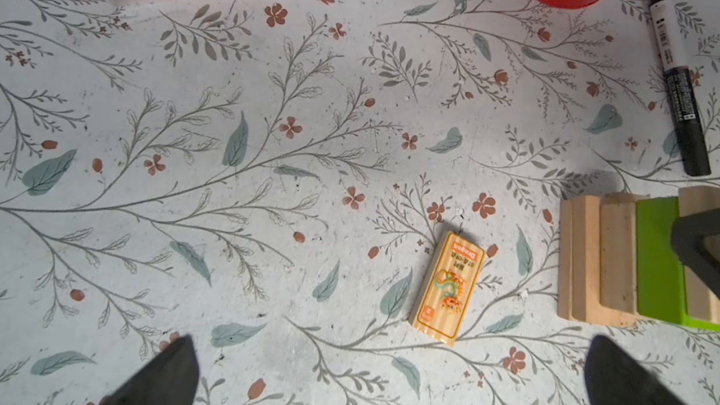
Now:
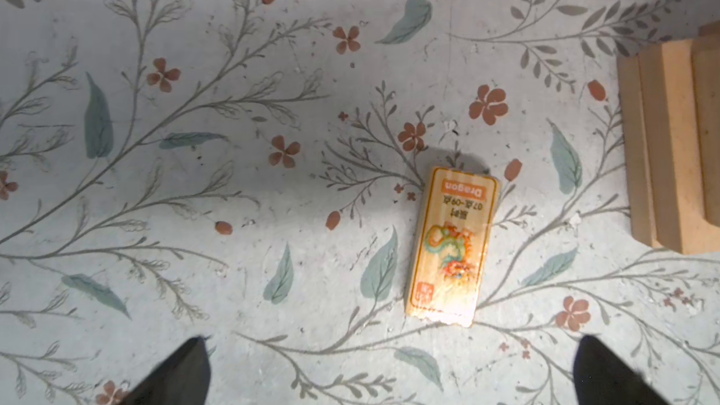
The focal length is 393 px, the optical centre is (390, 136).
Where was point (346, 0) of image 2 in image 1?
[414, 119]
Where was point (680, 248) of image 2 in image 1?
[584, 318]
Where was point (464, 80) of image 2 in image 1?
[473, 186]
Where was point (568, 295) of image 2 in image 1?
[513, 346]
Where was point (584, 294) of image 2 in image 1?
[523, 348]
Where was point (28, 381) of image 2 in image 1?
[111, 315]
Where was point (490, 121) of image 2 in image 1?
[483, 215]
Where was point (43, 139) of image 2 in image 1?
[196, 142]
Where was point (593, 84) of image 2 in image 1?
[545, 211]
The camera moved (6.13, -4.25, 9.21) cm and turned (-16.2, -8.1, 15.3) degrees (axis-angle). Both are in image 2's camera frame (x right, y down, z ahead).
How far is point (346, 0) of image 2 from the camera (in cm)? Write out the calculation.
Same point in image 1: (414, 119)
Lens distortion: small, but non-square pixels can throw off triangulation
Estimated depth ≈ 17.3 cm
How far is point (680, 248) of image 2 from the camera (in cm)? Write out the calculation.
Same point in image 1: (584, 318)
Lens distortion: small, but non-square pixels can throw off triangulation
Estimated depth ≈ 14.9 cm
